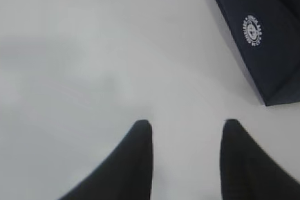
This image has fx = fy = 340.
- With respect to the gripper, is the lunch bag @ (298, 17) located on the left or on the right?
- I'm going with right.
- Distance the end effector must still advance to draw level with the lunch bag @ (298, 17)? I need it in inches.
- Around 8.3 in to go.
